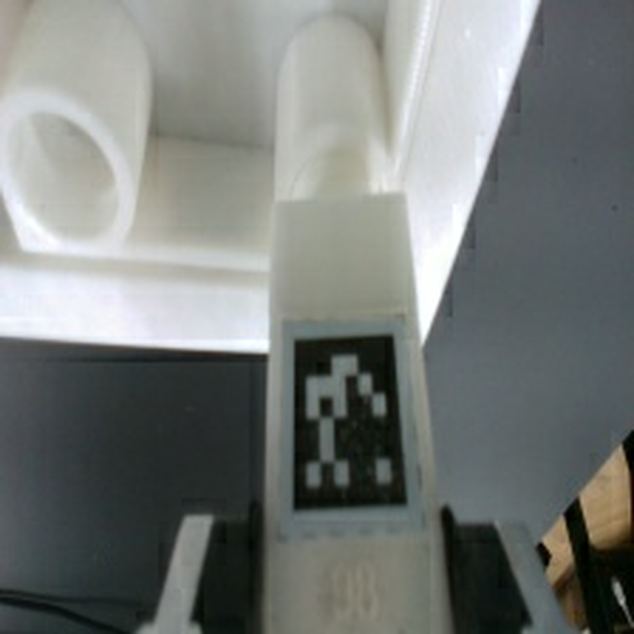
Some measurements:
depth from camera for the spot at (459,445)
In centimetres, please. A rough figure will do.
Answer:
25 cm
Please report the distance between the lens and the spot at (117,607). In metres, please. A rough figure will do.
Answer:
0.35 m
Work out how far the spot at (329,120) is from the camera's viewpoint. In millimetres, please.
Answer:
109 mm
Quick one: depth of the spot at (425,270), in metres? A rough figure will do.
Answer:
0.14 m
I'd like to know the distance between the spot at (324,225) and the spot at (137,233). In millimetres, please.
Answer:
68 mm
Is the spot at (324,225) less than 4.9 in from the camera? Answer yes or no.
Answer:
yes
